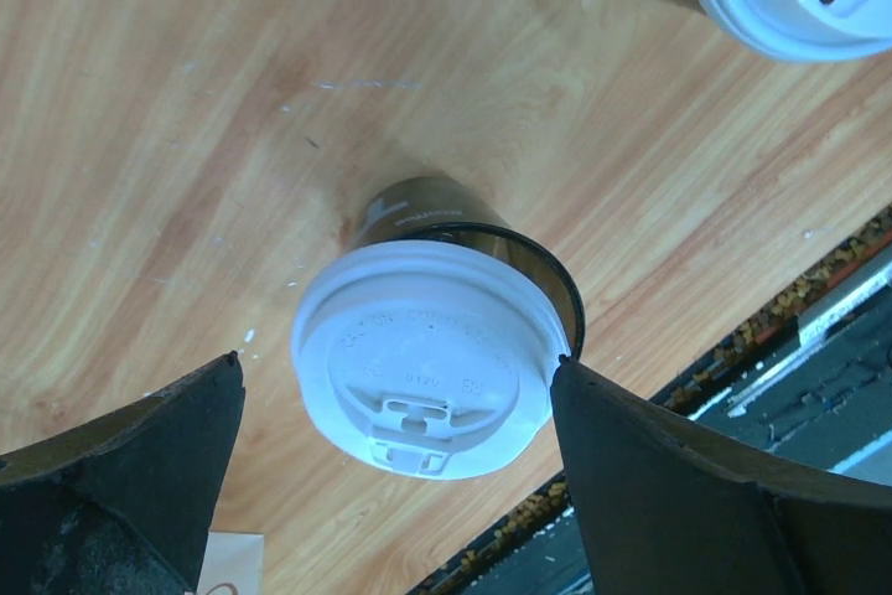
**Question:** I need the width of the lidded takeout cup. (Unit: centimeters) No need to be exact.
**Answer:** 8 cm

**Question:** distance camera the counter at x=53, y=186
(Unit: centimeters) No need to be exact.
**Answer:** 23 cm

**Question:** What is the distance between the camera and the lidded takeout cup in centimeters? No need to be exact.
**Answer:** 16 cm

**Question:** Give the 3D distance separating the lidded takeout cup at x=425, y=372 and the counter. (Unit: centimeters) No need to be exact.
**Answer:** 19 cm

